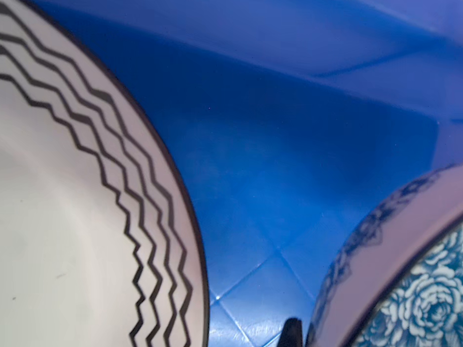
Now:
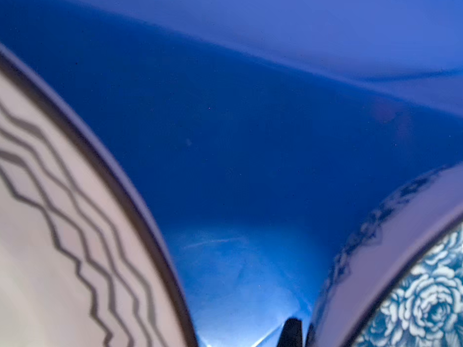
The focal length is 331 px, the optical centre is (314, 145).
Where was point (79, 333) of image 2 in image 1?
[115, 248]
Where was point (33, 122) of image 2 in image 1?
[106, 91]
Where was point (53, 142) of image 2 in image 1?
[117, 104]
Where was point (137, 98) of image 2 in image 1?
[151, 88]
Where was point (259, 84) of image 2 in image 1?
[240, 79]
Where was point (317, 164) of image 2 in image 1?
[285, 140]
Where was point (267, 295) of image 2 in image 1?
[248, 242]
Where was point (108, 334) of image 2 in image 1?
[136, 246]
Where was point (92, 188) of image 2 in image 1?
[138, 132]
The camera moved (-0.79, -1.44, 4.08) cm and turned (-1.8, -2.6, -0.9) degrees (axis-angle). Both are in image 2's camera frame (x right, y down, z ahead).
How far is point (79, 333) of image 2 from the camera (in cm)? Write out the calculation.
Same point in image 1: (115, 248)
Lens distortion: small, but non-square pixels can throw off triangulation
Depth by eye: about 8.3 cm
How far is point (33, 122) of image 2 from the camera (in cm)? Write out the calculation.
Same point in image 1: (106, 91)
Lens distortion: small
Corrected for the turn = (106, 91) rotated by (1.8, 2.6, 0.9) degrees = (126, 79)
Parallax in x = 126 - 33 = 93 px
Pixels from centre = 126 - 314 = -188 px
Depth = (focal length * move right - pixels from centre * move ahead) / parallax = (331 * (-0.79) - (-188) * 4.08) / 93 = (-261.49 - (-767.04)) / 93 = 505.55 / 93 = 5.4 cm
